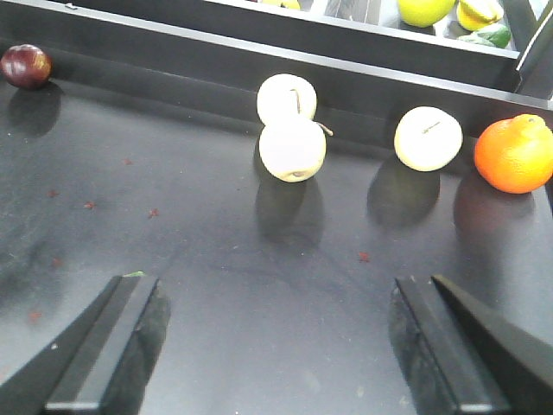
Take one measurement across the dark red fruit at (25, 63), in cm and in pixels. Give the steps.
Physical span ≈ 6.1 cm
Endpoints: (25, 44), (25, 88)
Apparent span = 88 − 44 = 44 px
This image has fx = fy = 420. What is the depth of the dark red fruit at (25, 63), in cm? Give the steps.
Depth = focal length × physical span / apparent span = 420 × 6.1 / 44 = 58.2 cm
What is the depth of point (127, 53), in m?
0.674
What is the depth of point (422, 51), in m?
0.682
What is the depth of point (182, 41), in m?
0.639
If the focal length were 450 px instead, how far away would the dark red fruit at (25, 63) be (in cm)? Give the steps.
Depth = focal length × physical span / apparent span = 450 × 6.1 / 44 = 62.4 cm
